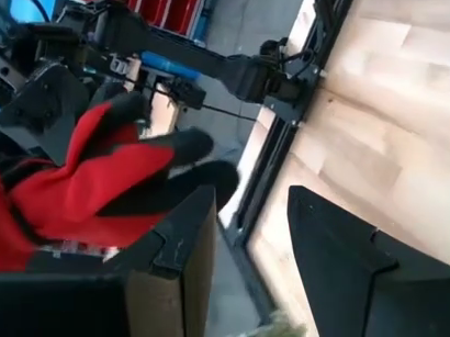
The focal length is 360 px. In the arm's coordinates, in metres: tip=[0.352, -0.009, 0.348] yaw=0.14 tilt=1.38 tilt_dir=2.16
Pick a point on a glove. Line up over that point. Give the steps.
Glove: pixel (22, 204)
Where the gripper would land: right of the image
Gap right in the image ≈ -0.123 m
Gap up in the image ≈ 0.052 m
Image right, in the arm's axes = (cos(yaw), sin(yaw)) = (cos(0.14), sin(0.14)) = (0.990, 0.140)
Image up, in the arm's axes = (-sin(yaw), cos(yaw)) = (-0.140, 0.990)
Move = gap right × image right + gap up × image up = -0.123 × (0.990, 0.140) + 0.052 × (-0.140, 0.990) = (-0.129, 0.034) m
New position = tip + move = (0.352, -0.009) + (-0.129, 0.034) = (0.223, 0.025) m
Length of the move = √((-0.129)² + 0.034²) = 0.133 m
Already lined up (within 0.02 m)? 0.133 ≥ 0.02, so no
